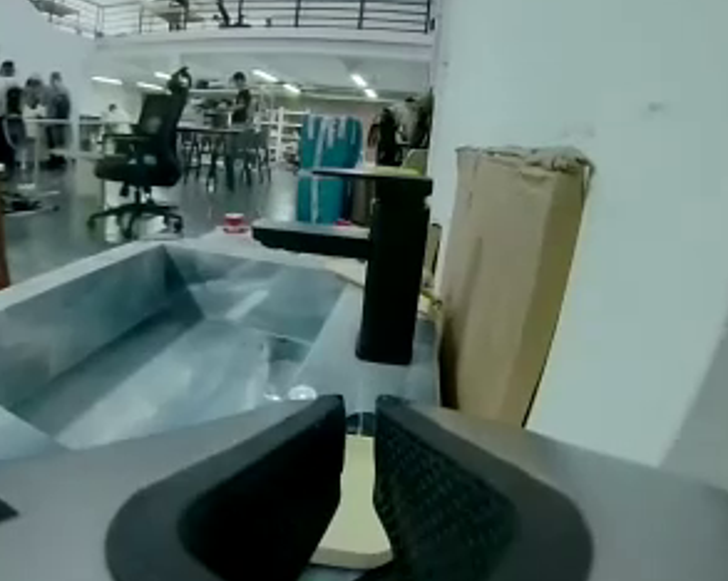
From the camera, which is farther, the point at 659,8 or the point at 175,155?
the point at 175,155

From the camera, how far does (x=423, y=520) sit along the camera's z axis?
91mm

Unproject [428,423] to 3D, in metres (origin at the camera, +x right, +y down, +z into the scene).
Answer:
(0.017, 0.035, 0.098)

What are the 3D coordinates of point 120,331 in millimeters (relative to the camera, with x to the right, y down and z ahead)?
(-370, 76, 523)

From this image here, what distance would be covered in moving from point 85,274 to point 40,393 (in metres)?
0.166

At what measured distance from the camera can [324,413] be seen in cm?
10.5

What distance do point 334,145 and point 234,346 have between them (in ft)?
7.799

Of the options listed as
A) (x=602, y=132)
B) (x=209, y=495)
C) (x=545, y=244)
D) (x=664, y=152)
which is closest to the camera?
(x=209, y=495)

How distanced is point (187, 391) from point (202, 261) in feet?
0.767

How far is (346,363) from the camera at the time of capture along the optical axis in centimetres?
33.7

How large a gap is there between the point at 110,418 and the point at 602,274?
47.9 centimetres

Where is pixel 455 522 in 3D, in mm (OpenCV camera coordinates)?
(20, 51, 77)

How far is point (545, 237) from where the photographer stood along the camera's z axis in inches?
6.67

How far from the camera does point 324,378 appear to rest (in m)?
0.318

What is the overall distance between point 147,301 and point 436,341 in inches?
18.67

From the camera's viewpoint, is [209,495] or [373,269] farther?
[373,269]

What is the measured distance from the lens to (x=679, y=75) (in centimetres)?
8.1

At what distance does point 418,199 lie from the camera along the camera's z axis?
0.288 metres

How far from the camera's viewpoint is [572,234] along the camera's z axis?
0.160 m

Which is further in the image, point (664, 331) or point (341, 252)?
point (341, 252)

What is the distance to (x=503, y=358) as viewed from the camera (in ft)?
0.725

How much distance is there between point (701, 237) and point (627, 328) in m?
0.046

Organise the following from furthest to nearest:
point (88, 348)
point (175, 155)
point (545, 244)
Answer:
point (175, 155), point (88, 348), point (545, 244)
